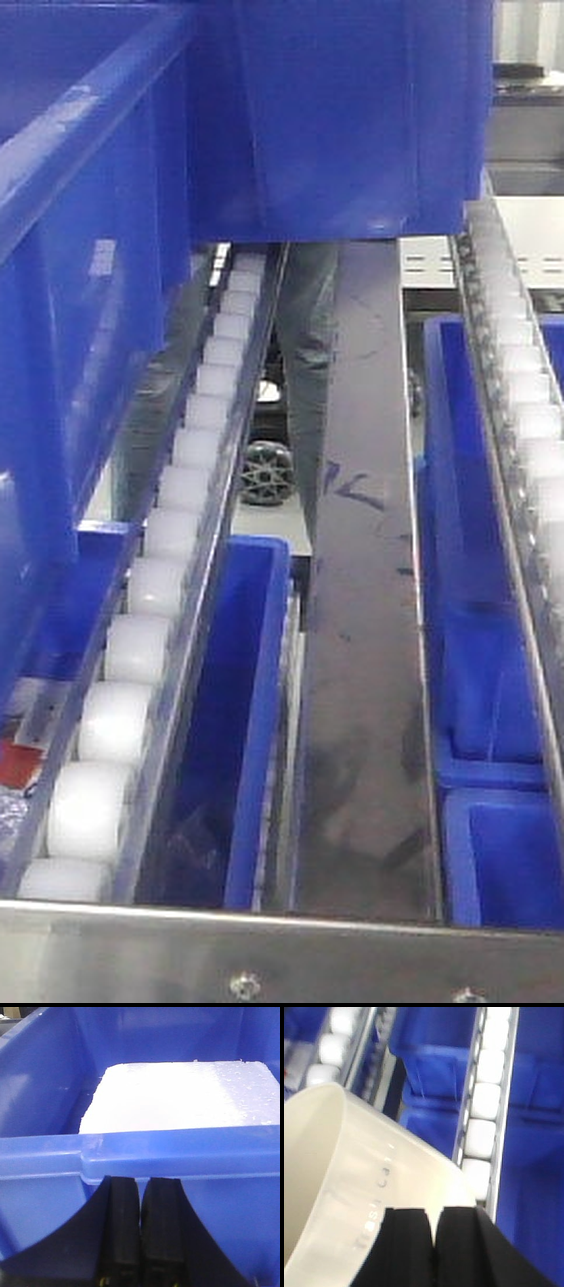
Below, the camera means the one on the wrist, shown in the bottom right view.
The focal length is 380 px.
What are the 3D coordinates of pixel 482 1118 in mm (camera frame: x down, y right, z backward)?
(-24, 49, -314)

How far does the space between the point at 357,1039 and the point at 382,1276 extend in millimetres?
315

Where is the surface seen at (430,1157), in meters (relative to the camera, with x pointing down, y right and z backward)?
(0.006, 0.004, -0.219)

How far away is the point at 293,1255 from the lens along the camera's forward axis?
164 mm

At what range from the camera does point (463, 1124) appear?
317 mm

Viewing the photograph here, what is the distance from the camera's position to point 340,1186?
17.4 centimetres

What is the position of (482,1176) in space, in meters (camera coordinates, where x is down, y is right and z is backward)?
(0.023, 0.045, -0.291)

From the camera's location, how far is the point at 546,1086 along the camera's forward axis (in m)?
0.636

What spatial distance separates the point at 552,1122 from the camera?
70.6cm

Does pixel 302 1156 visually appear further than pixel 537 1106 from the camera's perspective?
No

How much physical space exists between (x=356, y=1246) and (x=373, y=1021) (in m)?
0.280

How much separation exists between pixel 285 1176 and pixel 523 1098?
51.1cm

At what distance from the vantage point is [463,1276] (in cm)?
8.7

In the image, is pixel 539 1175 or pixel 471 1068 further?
pixel 539 1175

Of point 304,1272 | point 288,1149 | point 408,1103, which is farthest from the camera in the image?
point 408,1103

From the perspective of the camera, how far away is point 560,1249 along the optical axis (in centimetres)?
70.7

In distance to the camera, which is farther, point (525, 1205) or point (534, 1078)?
point (525, 1205)

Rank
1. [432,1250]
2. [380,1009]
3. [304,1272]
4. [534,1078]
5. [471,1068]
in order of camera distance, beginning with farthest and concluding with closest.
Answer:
[534,1078]
[380,1009]
[471,1068]
[304,1272]
[432,1250]

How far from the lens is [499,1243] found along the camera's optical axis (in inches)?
3.69

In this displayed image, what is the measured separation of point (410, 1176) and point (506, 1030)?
0.204 meters

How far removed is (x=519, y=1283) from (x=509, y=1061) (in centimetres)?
28.0

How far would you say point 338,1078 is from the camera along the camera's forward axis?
13.57 inches

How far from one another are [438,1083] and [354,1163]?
530 mm
